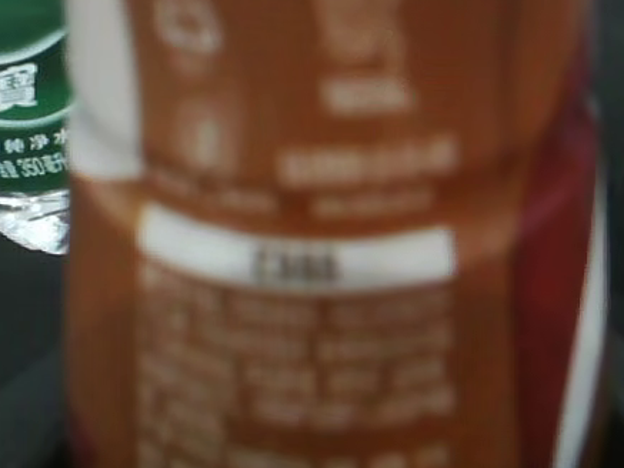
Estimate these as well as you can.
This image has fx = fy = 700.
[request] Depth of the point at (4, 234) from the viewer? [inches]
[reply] 6.8
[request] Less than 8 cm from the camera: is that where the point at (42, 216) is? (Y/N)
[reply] N
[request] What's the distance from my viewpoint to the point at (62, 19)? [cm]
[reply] 14.1
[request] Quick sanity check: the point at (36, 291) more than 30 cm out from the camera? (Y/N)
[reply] N
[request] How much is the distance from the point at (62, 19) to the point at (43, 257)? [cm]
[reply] 5.8
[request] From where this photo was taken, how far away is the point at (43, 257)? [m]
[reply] 0.170
